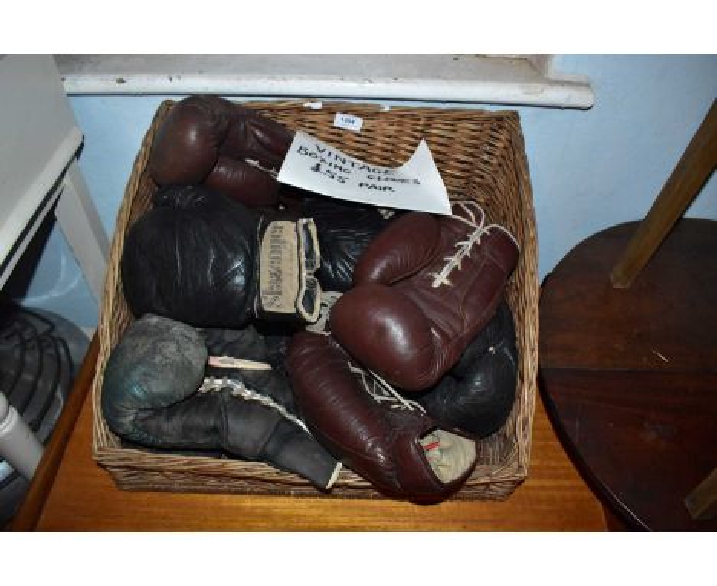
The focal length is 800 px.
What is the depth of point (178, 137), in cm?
91.7
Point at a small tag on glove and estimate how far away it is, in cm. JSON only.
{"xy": [288, 270], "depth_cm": 87.0}
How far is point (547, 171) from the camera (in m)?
1.158
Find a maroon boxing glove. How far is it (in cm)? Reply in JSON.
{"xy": [425, 293], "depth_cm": 92.0}
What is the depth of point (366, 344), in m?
0.841
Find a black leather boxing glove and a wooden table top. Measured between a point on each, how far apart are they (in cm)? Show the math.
Black leather boxing glove: pixel (206, 398), depth ≈ 90.9 cm
Wooden table top: pixel (164, 510), depth ≈ 97.5 cm
Offset across the image ≈ 15.8 cm
Depth offset = 97.5 - 90.9 = 6.6 cm
Straight-line distance = sqrt(offset across the image^2 + depth offset^2) = sqrt(15.8^2 + 6.6^2) = 17.1 cm
